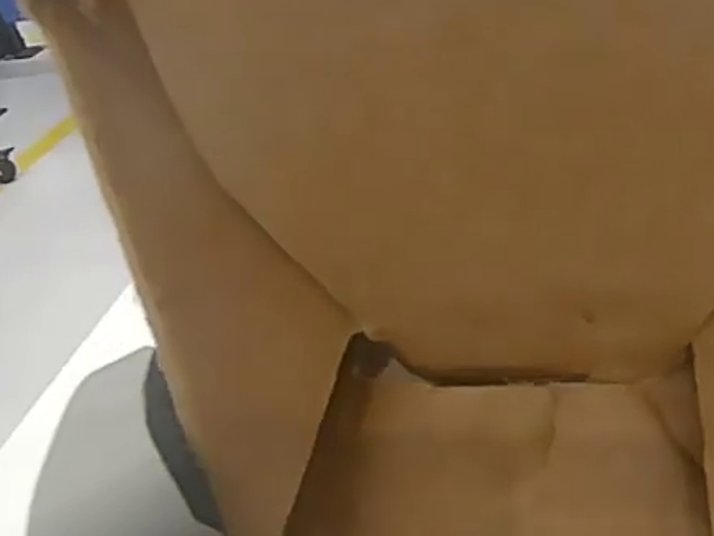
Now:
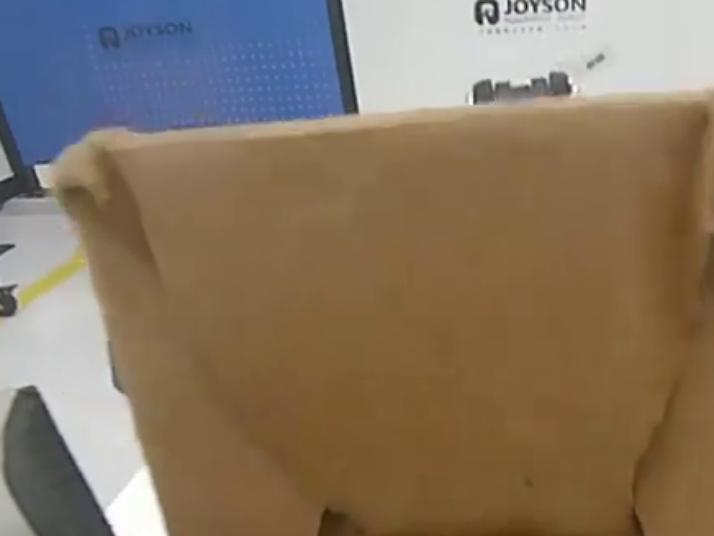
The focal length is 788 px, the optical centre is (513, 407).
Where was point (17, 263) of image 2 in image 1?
[11, 127]
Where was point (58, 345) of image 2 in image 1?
[61, 207]
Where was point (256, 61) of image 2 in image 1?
out of view
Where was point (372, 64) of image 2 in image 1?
out of view
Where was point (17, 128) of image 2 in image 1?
out of view
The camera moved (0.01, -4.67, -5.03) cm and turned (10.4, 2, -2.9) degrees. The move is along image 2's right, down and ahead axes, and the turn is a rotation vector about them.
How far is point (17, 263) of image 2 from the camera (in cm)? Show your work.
Match in image 1: (11, 127)
Lens distortion: too large to triangulate
Estimated depth: about 265.6 cm
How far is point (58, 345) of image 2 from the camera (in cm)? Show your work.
Match in image 1: (61, 207)
Lens distortion: too large to triangulate
Estimated depth: about 210.8 cm
